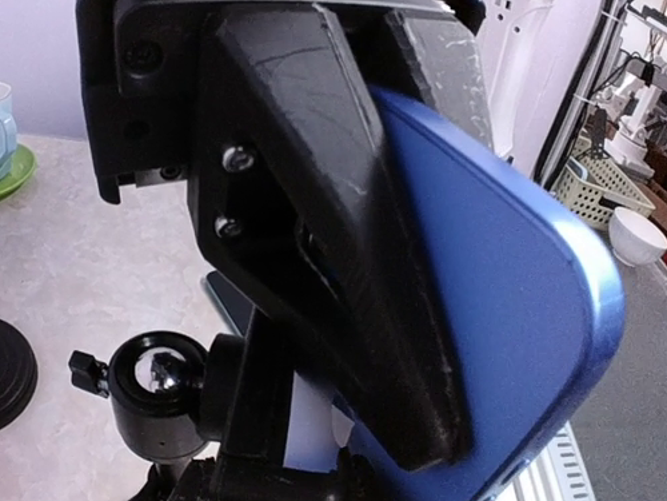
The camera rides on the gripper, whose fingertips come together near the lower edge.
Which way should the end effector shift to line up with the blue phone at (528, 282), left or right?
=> The blue phone at (528, 282) lies to the gripper's right.
